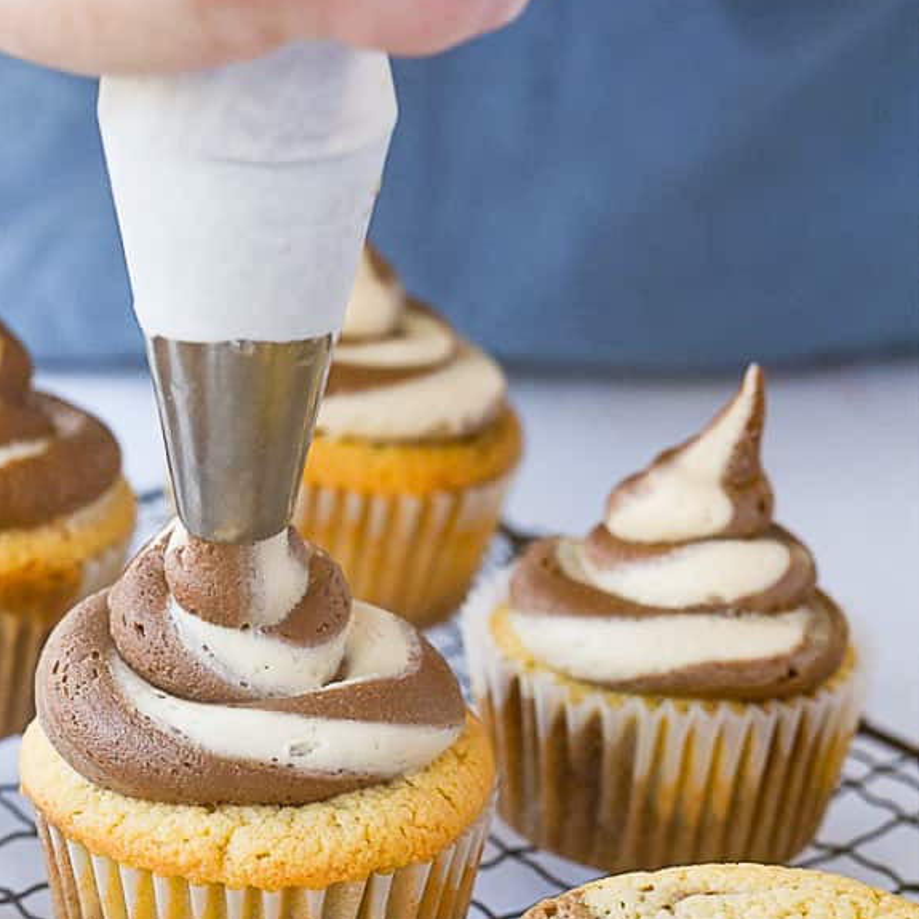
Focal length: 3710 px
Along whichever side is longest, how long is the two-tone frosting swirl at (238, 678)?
62mm
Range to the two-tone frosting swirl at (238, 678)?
545mm
